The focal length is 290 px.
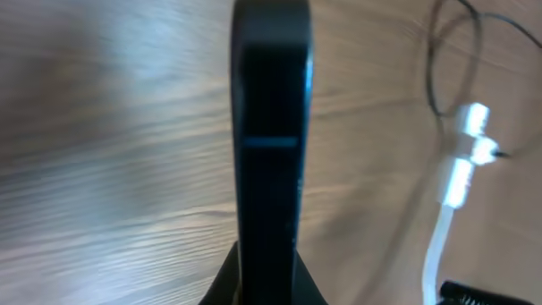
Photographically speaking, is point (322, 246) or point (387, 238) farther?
point (387, 238)

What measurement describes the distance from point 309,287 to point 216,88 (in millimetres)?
214

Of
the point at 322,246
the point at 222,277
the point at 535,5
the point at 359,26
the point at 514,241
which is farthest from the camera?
the point at 514,241

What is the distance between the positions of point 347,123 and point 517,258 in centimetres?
82.9

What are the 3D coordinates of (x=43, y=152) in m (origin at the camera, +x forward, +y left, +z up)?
(0.193, 0.152, 0.000)

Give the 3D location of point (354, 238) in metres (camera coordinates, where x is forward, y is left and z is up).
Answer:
(0.445, -0.128, -0.132)

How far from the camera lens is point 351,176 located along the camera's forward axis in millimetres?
399

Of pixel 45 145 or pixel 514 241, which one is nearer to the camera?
pixel 45 145

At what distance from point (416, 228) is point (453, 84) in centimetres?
27.7

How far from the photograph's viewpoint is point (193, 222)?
274 millimetres

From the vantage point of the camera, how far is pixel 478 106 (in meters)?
0.535

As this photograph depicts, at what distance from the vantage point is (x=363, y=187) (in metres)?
0.423

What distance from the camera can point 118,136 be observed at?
0.712 feet

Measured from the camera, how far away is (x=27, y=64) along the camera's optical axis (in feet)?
0.580

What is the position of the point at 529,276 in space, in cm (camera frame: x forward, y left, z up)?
(80.1, -71.7, -34.5)

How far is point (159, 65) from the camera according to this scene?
22.1cm

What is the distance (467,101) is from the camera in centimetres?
55.1

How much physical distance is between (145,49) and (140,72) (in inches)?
0.68

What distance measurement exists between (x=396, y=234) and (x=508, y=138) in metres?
0.499

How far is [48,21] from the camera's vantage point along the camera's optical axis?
177 millimetres

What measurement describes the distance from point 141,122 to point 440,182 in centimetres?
56.8

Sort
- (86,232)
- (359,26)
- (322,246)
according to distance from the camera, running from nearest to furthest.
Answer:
1. (86,232)
2. (359,26)
3. (322,246)

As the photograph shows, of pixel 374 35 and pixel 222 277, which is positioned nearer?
pixel 222 277
